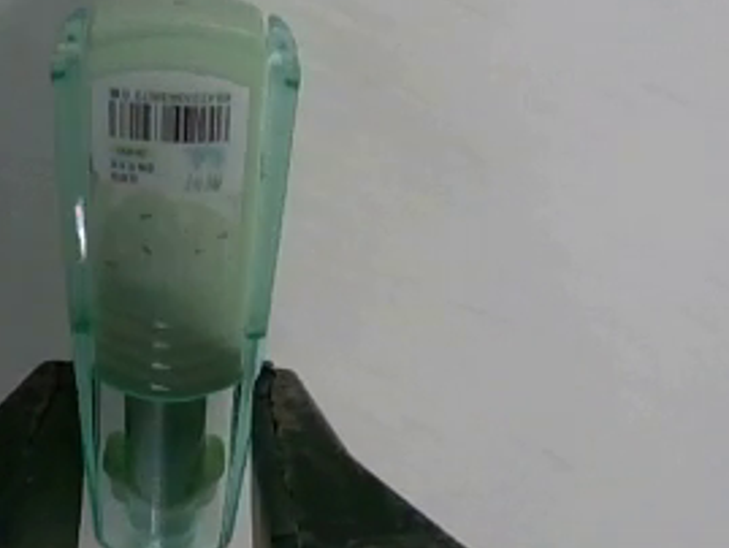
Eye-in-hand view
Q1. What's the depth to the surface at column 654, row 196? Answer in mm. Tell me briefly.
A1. Maybe 179mm.

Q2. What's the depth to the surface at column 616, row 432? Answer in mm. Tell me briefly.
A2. Maybe 208mm.

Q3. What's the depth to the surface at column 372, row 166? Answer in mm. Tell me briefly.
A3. Maybe 158mm.

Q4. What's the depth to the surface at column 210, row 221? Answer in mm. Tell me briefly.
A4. Maybe 120mm.

